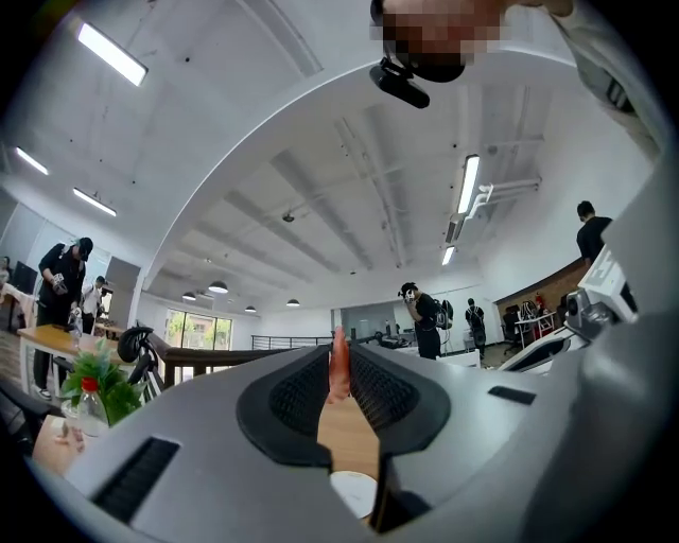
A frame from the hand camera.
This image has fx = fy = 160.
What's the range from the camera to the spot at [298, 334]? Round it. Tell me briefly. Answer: Somewhere near 646cm.
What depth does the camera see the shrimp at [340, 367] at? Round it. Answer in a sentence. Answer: It's 10cm away.
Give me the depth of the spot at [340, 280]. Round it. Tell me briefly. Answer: Roughly 668cm.
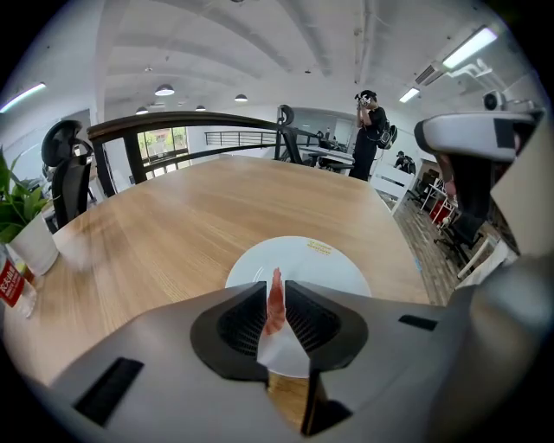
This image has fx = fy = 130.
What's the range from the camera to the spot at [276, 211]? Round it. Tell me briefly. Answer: Somewhere near 26cm.
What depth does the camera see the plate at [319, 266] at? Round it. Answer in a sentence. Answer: It's 15cm away.
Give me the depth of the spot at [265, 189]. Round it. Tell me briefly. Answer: Roughly 34cm.
